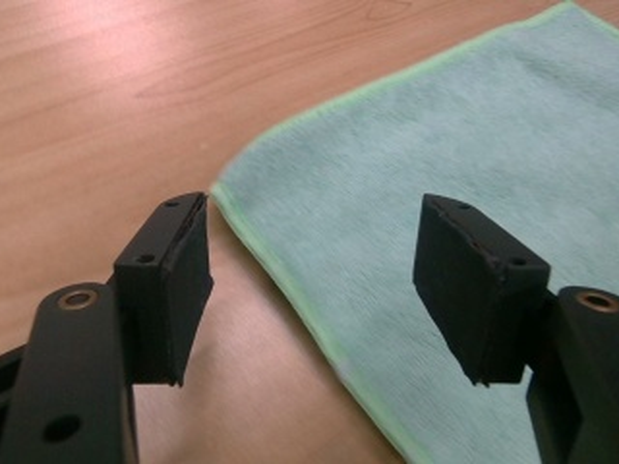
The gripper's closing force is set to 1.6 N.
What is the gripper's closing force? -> The gripper's closing force is 1.6 N.
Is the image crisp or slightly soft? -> Slightly soft
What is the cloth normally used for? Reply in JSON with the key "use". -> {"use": "wiping and cleaning surfaces"}
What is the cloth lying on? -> The cloth is lying on a wood-grain surface.
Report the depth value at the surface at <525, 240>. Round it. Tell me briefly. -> The z-distance from the camera to the surface at <525, 240> is 16 centimetres.
